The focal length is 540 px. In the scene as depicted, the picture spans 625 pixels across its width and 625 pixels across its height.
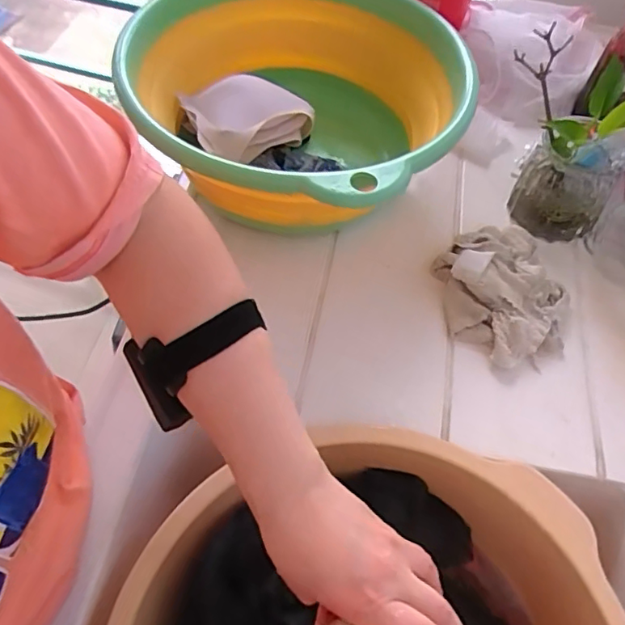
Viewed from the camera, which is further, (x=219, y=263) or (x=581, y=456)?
(x=581, y=456)

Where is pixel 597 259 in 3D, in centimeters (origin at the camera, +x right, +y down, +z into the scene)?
(31.5, -5.8, 59.3)

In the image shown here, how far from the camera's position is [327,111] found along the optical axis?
0.70m

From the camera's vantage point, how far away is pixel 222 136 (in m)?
0.55

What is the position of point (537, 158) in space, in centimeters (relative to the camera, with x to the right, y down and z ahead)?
(24.2, -16.7, 57.8)

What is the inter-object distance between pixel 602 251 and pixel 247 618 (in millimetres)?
505

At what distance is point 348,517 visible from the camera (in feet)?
1.11

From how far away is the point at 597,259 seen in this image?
59.3cm

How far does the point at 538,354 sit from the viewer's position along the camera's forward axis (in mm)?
520

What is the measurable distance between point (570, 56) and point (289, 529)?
2.539 ft

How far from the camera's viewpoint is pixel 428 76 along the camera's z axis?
0.62 m

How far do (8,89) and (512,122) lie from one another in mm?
641

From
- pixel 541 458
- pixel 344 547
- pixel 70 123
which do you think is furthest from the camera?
pixel 541 458

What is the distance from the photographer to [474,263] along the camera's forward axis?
53.5cm

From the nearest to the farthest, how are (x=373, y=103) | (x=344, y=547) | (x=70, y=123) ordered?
1. (x=70, y=123)
2. (x=344, y=547)
3. (x=373, y=103)

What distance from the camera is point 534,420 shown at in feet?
1.61

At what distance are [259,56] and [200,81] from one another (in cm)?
9.0

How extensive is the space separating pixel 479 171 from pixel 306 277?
0.916ft

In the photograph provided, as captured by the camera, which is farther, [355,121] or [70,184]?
[355,121]

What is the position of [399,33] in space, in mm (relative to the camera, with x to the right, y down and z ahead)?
(103, -333, 640)

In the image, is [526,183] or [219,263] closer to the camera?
[219,263]

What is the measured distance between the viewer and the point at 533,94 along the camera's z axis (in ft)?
2.32

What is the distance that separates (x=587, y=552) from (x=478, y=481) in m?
0.09
